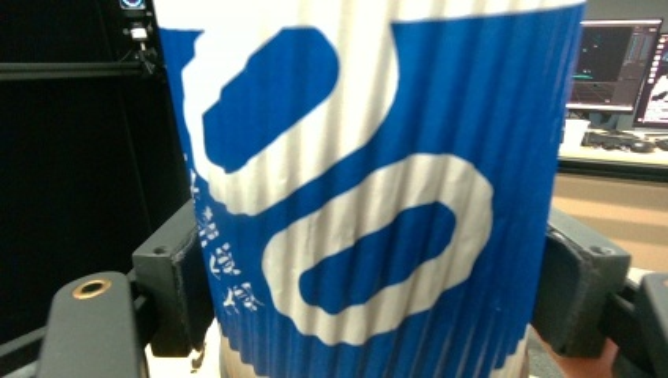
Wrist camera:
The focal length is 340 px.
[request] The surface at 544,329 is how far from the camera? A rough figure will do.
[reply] Estimated at 8 cm.
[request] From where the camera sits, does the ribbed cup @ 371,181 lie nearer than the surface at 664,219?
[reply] yes
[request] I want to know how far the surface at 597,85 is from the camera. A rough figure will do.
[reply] Approximately 141 cm.
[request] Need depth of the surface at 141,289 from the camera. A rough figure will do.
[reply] I'd say 7 cm.
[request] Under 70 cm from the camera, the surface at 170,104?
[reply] no
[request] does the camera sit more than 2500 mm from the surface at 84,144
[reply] no
